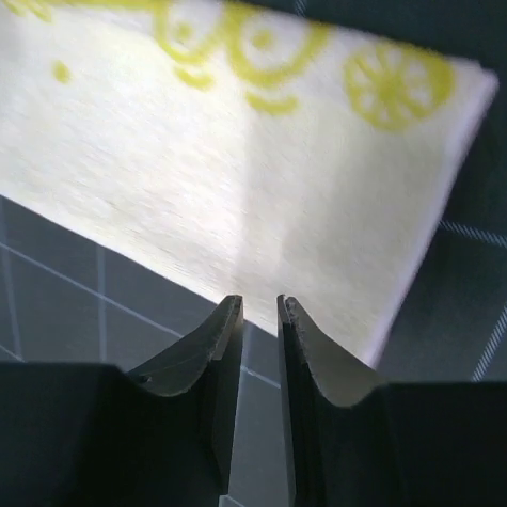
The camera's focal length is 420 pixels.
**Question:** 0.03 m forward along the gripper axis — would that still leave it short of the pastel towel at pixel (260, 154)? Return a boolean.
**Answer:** true

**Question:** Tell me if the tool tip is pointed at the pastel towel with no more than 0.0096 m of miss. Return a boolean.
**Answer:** false

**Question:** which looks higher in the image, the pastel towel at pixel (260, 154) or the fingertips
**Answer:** the pastel towel at pixel (260, 154)

